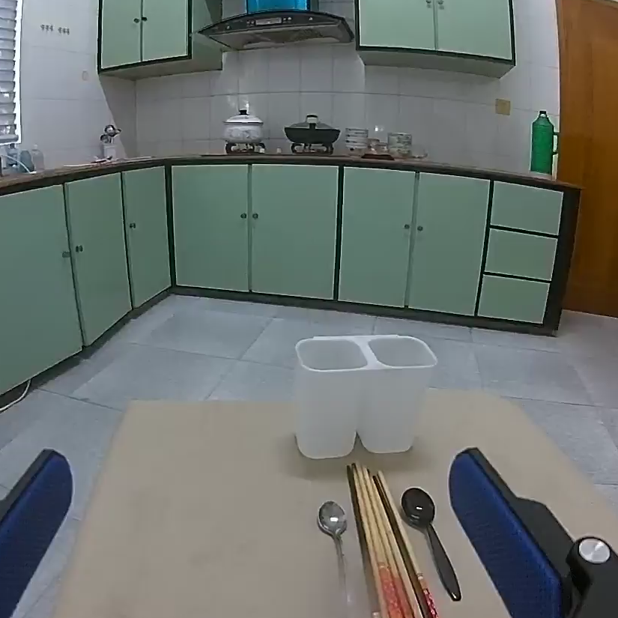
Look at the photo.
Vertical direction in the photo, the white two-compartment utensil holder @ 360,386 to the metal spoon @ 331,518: down.
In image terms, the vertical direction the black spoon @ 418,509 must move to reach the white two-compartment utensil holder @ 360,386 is up.
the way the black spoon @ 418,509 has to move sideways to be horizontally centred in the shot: left.
